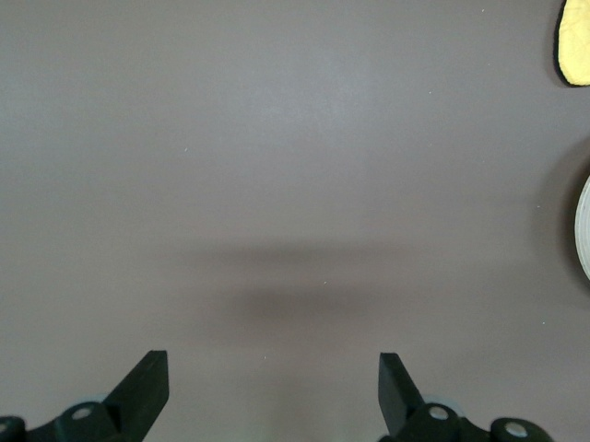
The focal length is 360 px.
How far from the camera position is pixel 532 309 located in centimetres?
57.1

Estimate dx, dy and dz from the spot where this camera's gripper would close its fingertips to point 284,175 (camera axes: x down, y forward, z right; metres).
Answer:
(-0.137, 0.377, -0.010)

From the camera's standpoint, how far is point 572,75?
1.638 feet

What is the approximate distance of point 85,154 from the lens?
545 mm

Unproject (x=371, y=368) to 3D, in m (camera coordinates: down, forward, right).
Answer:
(0.240, 0.594, 0.122)

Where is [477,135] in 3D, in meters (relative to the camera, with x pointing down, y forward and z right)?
(-0.133, 0.527, 0.266)

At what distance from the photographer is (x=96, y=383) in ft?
2.007

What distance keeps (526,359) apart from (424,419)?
616mm

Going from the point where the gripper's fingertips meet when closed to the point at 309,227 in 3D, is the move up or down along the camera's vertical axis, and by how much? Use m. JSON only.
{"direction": "up", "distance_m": 0.058}

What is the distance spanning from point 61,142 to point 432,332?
658 millimetres

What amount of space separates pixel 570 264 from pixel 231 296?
21.18 inches

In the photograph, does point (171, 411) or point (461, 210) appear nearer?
point (461, 210)

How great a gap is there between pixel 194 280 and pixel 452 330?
425mm

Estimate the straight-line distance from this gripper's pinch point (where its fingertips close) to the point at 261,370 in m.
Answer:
0.474

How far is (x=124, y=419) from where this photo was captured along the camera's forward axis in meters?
0.115

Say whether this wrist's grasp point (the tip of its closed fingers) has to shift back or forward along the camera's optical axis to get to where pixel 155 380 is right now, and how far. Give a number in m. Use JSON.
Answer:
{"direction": "back", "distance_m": 0.027}

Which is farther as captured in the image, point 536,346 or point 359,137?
point 536,346

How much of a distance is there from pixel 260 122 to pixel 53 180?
1.111ft

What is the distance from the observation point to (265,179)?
0.543 meters

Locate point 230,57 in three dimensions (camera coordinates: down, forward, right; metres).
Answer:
(-0.243, 0.516, -0.098)

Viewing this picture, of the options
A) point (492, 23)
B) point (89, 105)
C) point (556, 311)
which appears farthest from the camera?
point (556, 311)

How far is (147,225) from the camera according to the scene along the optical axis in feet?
1.842

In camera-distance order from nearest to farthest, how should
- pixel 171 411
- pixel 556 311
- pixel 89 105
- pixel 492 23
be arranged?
1. pixel 492 23
2. pixel 89 105
3. pixel 556 311
4. pixel 171 411

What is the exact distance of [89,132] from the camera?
0.539 m

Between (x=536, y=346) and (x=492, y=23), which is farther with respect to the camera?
(x=536, y=346)

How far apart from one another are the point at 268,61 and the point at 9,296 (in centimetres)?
56.7

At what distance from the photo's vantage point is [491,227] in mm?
550
